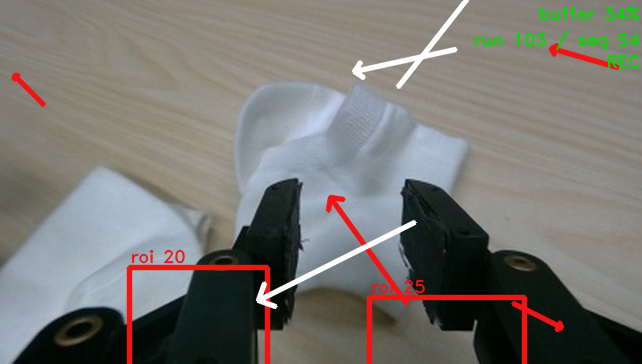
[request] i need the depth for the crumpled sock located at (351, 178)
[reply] 14.6 cm.
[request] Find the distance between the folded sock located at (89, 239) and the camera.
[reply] 13.8 cm.
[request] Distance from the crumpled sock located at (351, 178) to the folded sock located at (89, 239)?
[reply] 11.0 cm.
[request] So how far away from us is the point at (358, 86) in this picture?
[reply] 13.7 cm.
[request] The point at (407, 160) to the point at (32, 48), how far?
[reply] 25.8 cm.
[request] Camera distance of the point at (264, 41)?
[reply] 21.3 cm.
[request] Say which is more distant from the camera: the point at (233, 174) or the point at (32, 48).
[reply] The point at (32, 48).
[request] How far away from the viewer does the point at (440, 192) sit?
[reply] 9.0 cm.
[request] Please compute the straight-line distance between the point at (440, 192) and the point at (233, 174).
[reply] 10.6 cm.
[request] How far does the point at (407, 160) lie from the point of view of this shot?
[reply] 14.5 cm.
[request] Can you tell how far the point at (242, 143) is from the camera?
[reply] 15.8 cm.
